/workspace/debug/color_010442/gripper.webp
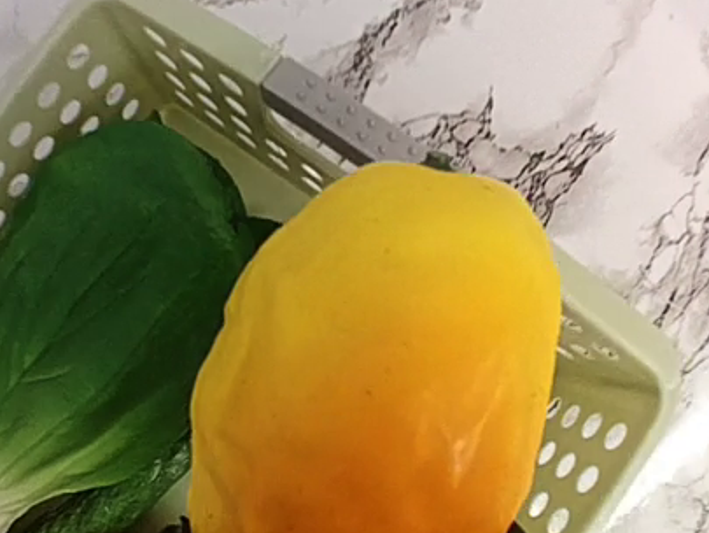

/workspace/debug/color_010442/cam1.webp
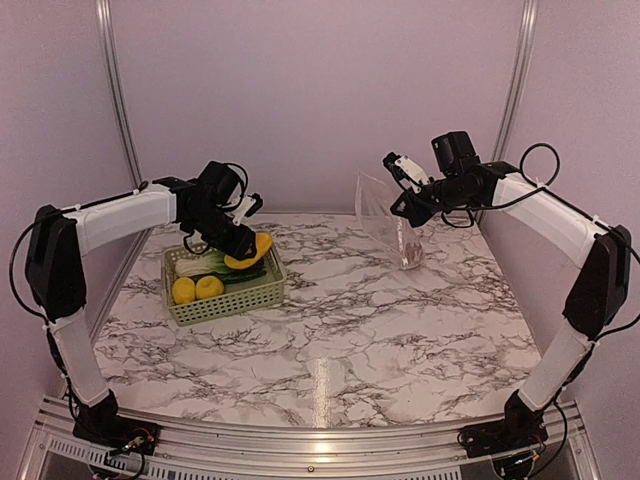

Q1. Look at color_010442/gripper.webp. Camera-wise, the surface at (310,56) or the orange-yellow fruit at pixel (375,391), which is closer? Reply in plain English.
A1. The nearer one is the orange-yellow fruit at pixel (375,391).

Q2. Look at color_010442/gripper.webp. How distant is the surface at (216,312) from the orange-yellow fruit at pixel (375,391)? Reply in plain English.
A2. Approximately 9.1 cm.

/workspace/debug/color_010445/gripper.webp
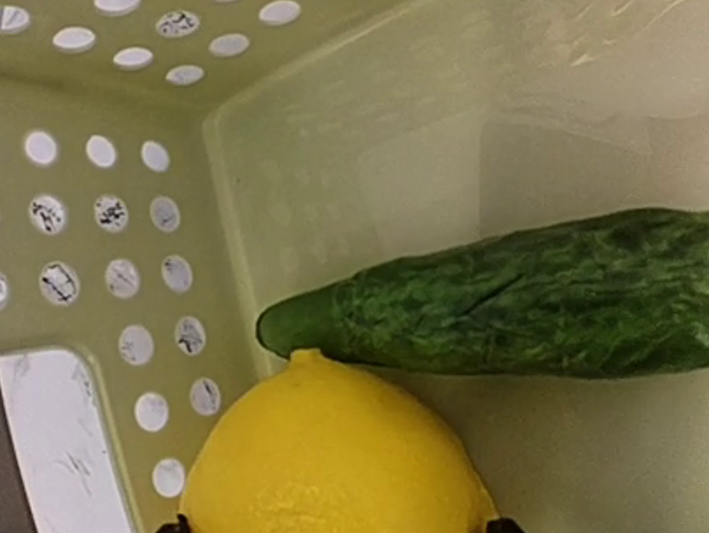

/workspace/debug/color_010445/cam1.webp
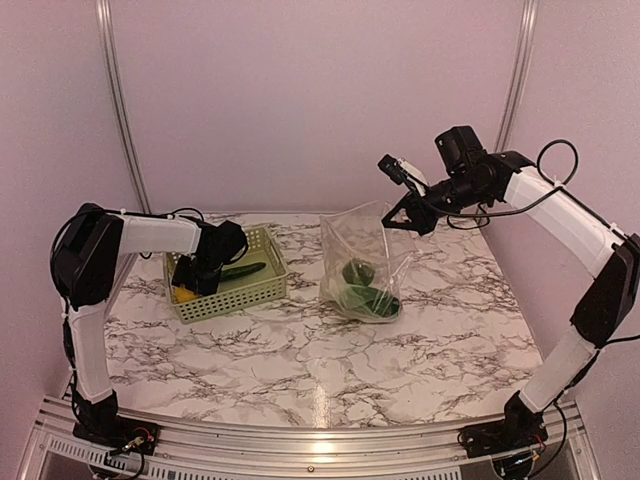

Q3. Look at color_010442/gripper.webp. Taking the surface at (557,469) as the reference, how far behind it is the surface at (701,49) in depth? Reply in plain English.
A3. Looks like 7.2 cm.

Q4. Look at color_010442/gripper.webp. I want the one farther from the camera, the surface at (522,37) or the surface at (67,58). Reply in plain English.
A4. It would be the surface at (522,37).

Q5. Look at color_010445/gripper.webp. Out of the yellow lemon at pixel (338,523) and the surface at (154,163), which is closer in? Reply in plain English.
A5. The yellow lemon at pixel (338,523) is nearer.

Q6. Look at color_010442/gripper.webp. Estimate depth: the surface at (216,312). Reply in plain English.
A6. 15.3 cm or so.

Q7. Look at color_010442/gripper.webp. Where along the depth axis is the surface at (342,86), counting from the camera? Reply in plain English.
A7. The depth is 23.5 cm.

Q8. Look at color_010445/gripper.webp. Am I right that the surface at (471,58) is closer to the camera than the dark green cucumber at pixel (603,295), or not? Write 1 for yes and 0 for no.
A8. 0

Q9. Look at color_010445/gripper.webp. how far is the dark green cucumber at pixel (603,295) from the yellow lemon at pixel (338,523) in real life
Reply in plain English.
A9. About 5.1 cm apart.

